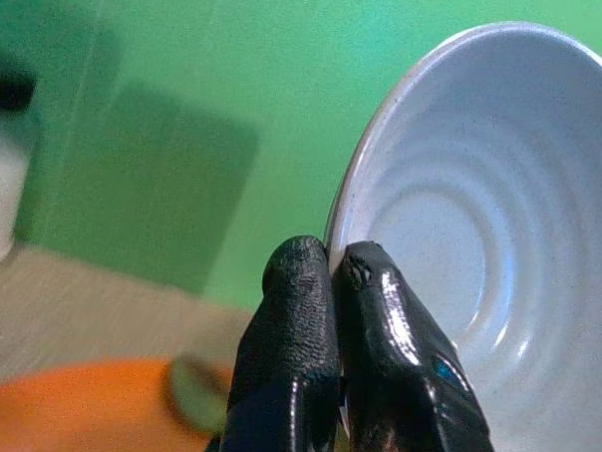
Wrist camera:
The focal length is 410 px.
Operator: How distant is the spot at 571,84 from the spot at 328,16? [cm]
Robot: 25
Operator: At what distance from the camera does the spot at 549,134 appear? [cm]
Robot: 15
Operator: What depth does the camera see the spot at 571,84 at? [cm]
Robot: 13
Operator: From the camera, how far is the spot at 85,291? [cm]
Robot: 35
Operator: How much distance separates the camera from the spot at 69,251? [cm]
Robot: 36
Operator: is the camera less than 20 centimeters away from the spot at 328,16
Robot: no
